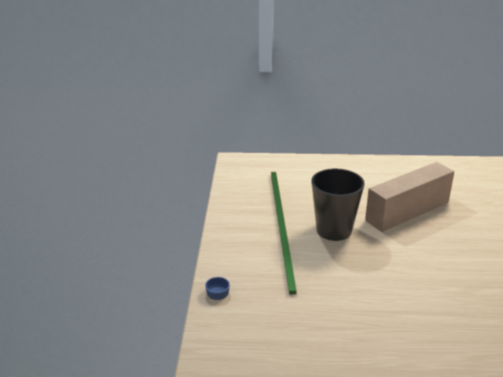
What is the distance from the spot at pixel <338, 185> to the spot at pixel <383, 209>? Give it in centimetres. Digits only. 7
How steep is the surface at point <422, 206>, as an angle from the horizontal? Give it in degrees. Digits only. 90
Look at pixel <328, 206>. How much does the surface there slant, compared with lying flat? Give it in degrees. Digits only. 82
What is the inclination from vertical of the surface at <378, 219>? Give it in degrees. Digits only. 0
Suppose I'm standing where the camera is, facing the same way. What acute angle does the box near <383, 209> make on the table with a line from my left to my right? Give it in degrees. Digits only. 33
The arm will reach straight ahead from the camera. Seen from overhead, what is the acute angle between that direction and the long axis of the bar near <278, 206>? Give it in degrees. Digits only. 3
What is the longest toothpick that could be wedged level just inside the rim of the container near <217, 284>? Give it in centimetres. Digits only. 3
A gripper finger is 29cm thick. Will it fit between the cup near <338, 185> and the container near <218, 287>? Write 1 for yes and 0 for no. 0
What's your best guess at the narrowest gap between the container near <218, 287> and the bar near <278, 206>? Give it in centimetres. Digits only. 7
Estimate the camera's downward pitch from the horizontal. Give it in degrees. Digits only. 32
